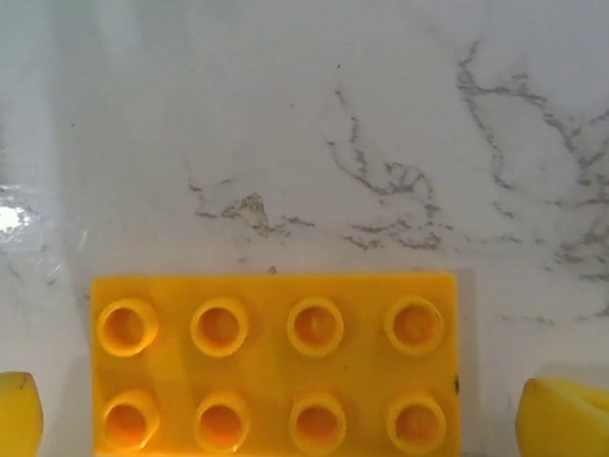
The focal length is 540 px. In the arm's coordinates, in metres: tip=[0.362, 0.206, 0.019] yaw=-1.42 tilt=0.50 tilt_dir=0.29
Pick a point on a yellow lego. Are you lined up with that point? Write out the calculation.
Yellow lego: pixel (239, 366)
Spot straight below the gripper: (279, 404)
Error right in the image ≈ -0.007 m
Error up in the image ≈ 0.008 m
Image right, in the arm's axes = (cos(yaw), sin(yaw)) = (cos(-1.42), sin(-1.42)) = (0.150, -0.989)
Image up, in the arm's axes = (-sin(yaw), cos(yaw)) = (0.989, 0.150)
Move = error right * image right + error up * image up = -0.007 * (0.150, -0.989) + 0.008 * (0.989, 0.150) = (0.007, 0.008) m
New position = tip + move = (0.362, 0.206) + (0.007, 0.008) = (0.369, 0.214) m
Distance to move = sqrt(0.007^2 + 0.008^2) = 0.011 m
Lined up (within 0.02 m)? 0.011 < 0.02, so yes
